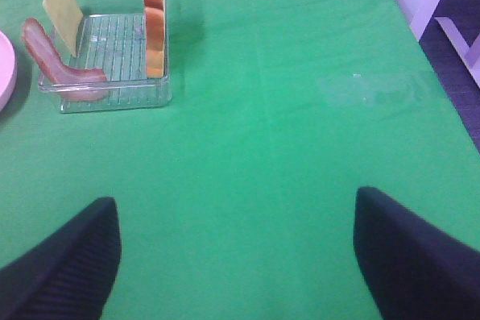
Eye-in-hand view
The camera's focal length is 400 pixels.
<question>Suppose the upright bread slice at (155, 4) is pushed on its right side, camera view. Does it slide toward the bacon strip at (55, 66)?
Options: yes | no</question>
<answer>yes</answer>
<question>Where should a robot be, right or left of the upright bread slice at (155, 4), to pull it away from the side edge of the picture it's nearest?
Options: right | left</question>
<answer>right</answer>
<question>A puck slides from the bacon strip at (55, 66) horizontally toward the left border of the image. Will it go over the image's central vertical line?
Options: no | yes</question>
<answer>no</answer>
